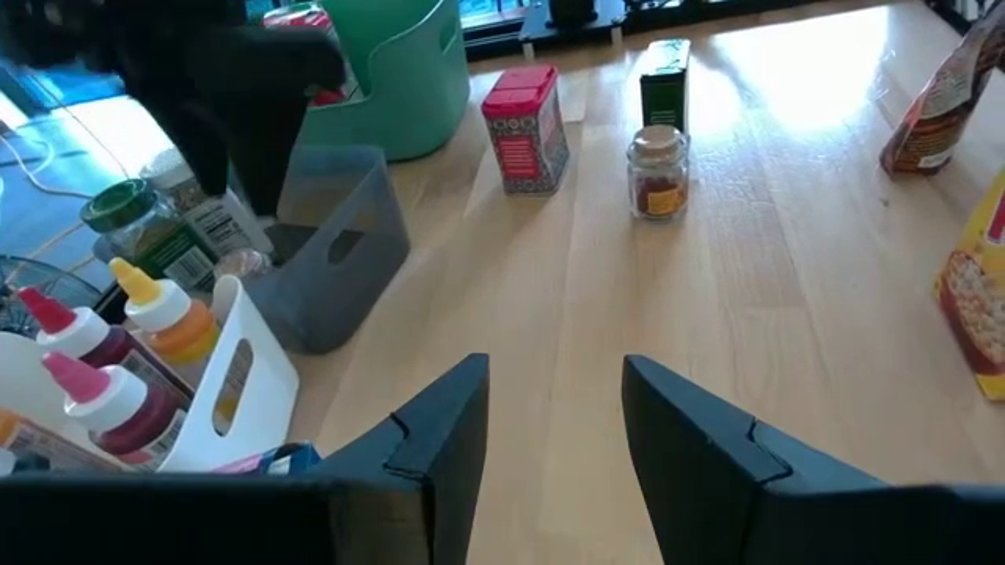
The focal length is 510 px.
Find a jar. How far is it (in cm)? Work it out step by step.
Pixel: (657, 149)
Edge pixels: (658, 126), (658, 220)
Size in pixels = 220 − 126 = 94 px
True size ≈ 6.4 cm
Depth = focal length × true size / size in pixels = 510 × 6.4 / 94 = 34.7 cm
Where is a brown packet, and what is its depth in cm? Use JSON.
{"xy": [930, 131], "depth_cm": 31.5}
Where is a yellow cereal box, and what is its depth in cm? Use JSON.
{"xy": [971, 280], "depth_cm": 23.9}
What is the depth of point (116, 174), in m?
2.903
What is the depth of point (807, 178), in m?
0.362
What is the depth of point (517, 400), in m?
0.289
